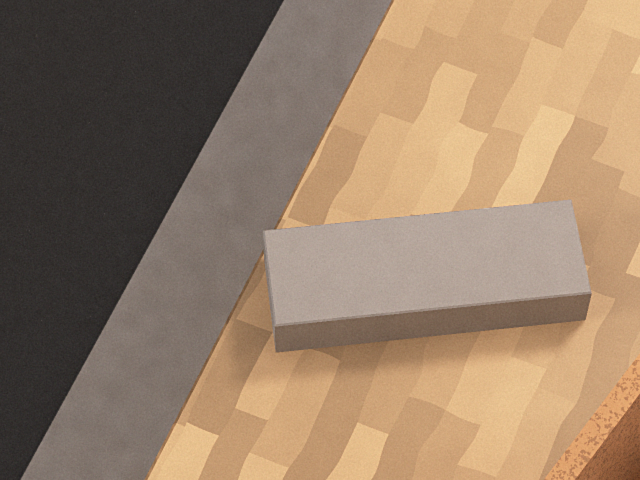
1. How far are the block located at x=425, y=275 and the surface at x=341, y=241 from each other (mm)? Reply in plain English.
The 3D distance between the block located at x=425, y=275 and the surface at x=341, y=241 comes to 49 mm.
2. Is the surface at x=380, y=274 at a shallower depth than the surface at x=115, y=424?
Yes
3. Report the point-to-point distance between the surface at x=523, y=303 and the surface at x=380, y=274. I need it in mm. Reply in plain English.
The distance of the surface at x=523, y=303 from the surface at x=380, y=274 is about 77 mm.
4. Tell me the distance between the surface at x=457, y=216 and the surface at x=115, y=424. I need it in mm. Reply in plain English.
The distance separating the surface at x=457, y=216 and the surface at x=115, y=424 is roughly 958 mm.
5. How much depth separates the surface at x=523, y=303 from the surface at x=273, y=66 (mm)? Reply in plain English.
Measured from the camera, the surface at x=273, y=66 sits behind the surface at x=523, y=303 by 1142 mm.
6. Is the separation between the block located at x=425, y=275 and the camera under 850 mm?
No
